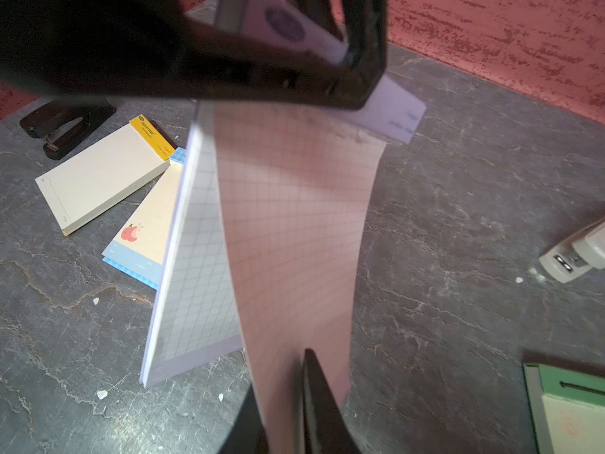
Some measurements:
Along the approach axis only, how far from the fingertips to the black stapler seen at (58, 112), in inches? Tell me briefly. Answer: Close to 10.9 inches.
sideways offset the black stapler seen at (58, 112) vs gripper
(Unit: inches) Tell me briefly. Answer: Estimate: 11.2 inches left.
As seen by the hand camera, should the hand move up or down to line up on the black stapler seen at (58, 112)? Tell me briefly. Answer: Shift up, then it points at the black stapler seen at (58, 112).
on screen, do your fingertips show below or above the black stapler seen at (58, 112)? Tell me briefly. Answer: In the photo, the fingertips are below the black stapler seen at (58, 112).
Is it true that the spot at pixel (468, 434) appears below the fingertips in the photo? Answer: Yes.
